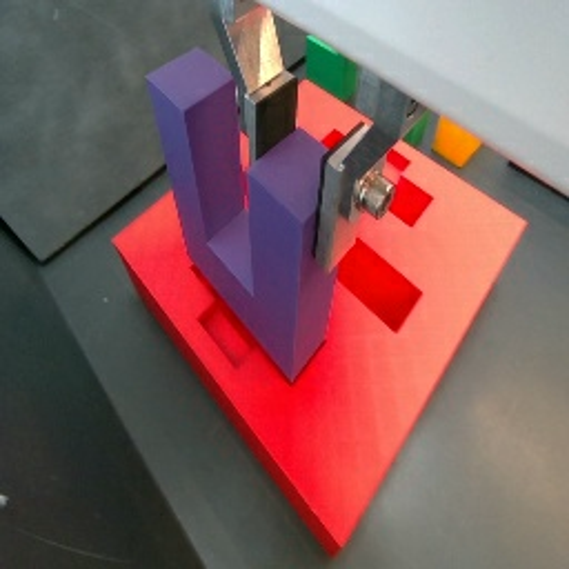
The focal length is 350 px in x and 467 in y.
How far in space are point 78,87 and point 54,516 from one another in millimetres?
311

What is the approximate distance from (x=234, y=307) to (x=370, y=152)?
0.427 ft

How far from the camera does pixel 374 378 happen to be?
0.21 meters

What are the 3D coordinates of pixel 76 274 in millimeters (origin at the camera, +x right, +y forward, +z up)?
(-192, 331, 9)

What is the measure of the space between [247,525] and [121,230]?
0.25 meters

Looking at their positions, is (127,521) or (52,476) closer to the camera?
(52,476)

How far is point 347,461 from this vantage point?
0.19 meters

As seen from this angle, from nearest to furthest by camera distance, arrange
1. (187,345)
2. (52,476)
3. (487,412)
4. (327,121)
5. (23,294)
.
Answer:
1. (52,476)
2. (187,345)
3. (487,412)
4. (23,294)
5. (327,121)

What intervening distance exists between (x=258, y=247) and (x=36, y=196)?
28.3 centimetres

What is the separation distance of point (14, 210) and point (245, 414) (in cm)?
27.4

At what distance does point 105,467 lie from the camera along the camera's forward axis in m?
0.21

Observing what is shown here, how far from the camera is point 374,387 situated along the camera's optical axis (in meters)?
0.21

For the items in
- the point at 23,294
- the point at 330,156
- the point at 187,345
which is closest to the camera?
the point at 330,156

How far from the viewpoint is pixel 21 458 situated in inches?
6.33

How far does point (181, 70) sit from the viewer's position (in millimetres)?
169

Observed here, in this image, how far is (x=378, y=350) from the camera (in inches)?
8.75

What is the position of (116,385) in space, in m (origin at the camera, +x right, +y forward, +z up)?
(-0.129, 0.277, -0.059)

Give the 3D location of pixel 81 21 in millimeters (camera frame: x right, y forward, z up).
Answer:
(-195, 342, 198)

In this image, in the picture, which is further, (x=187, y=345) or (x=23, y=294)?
(x=23, y=294)

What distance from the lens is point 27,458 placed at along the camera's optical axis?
0.16 m

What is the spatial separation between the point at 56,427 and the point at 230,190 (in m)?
0.14

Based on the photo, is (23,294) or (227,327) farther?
(23,294)

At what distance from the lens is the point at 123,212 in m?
0.36
